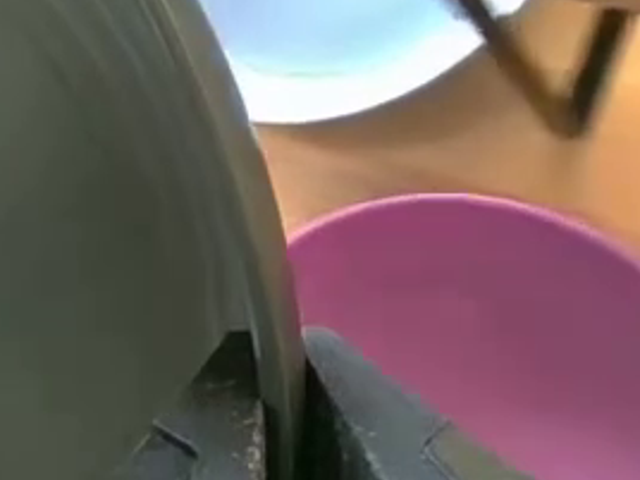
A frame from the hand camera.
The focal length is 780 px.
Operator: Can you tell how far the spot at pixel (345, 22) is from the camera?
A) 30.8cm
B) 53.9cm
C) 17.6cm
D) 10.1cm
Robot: A
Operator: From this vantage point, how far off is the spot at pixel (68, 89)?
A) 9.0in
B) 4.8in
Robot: B
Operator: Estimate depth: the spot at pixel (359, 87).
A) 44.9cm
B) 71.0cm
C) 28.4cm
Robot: C
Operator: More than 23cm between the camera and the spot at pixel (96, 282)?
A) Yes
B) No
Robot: B
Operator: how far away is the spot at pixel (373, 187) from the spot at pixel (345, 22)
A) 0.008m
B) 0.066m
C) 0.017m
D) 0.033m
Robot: B
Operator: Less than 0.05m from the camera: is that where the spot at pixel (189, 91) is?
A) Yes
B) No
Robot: B
